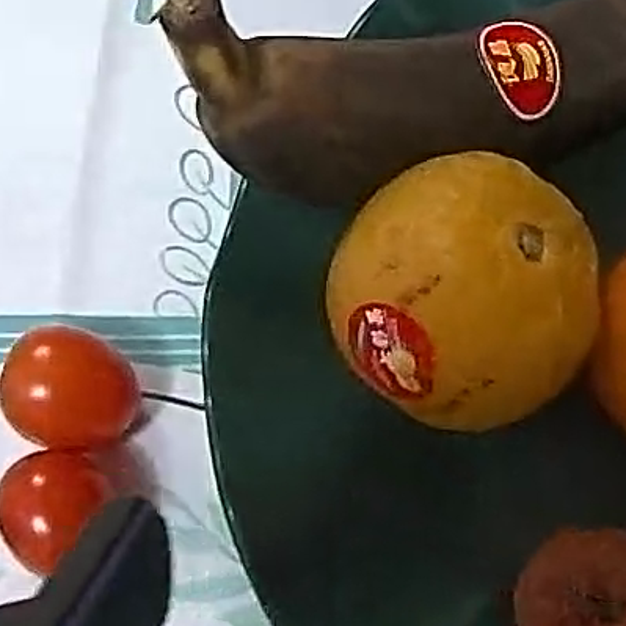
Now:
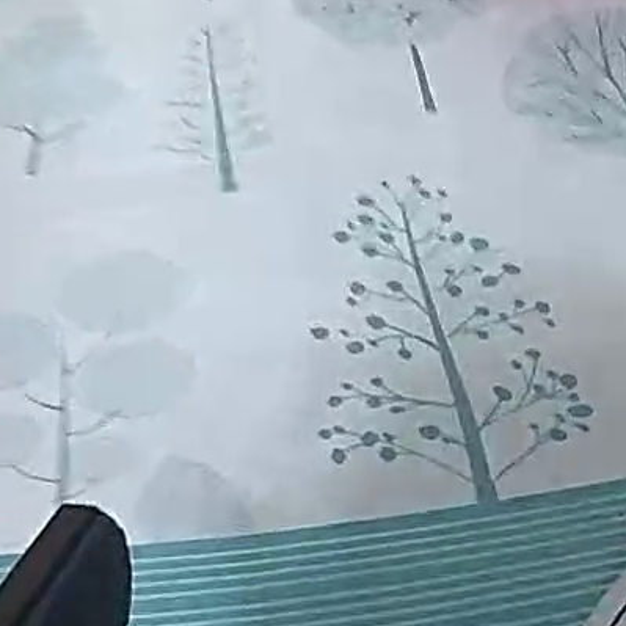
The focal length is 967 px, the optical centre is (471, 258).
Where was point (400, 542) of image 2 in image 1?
out of view
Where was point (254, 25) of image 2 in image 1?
out of view
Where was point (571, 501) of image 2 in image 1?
out of view
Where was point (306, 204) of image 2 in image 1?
out of view
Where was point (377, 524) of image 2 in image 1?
out of view
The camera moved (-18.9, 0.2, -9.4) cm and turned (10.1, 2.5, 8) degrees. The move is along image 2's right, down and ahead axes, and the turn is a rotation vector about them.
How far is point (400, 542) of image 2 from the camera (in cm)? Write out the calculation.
Match in image 1: out of view, so can't triangulate
Depth ≈ 26.9 cm
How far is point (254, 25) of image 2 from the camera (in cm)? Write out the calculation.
Match in image 1: out of view, so can't triangulate
Depth ≈ 39.9 cm
